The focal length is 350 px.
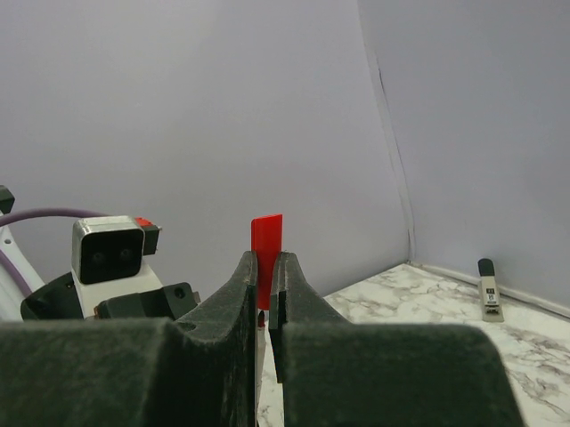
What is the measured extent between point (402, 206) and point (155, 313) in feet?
2.624

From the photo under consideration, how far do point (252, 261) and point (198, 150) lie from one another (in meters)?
0.625

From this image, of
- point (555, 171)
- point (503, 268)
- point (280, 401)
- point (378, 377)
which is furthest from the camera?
point (503, 268)

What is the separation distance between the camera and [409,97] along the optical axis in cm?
79.7

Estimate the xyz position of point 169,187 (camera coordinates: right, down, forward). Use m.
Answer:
(-0.233, -0.055, 0.698)

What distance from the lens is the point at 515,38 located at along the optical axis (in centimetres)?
55.2

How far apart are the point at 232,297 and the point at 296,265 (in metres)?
0.034

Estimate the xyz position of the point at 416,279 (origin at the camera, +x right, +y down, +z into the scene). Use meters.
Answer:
(0.305, 0.152, 0.821)

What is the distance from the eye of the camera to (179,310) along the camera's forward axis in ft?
0.785

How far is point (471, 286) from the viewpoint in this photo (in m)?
0.737

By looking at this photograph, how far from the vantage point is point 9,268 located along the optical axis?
332mm

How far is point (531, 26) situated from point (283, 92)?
17.65 inches

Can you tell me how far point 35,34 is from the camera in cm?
58.5

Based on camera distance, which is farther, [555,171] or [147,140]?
[147,140]

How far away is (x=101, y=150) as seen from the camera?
64.3 centimetres

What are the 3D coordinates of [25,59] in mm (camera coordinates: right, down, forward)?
(-440, -263, 583)

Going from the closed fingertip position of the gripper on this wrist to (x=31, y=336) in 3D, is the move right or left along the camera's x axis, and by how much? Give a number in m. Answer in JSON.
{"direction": "left", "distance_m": 0.018}

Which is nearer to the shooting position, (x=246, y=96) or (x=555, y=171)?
(x=555, y=171)

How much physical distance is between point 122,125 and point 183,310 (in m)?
0.526

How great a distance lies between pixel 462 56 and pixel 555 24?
0.523 ft

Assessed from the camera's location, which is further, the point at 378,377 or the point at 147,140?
the point at 147,140

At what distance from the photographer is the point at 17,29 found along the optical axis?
57.6 cm

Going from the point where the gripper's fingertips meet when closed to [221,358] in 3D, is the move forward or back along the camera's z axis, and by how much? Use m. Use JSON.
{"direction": "back", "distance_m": 0.102}

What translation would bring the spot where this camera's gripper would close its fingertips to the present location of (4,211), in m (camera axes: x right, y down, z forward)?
(-0.301, -0.022, 0.228)

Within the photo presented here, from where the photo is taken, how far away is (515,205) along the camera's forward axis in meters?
0.636

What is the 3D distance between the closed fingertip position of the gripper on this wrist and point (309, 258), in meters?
0.702

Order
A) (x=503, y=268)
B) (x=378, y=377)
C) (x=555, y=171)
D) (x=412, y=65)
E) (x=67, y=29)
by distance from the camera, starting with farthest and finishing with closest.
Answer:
(x=412, y=65)
(x=503, y=268)
(x=67, y=29)
(x=555, y=171)
(x=378, y=377)
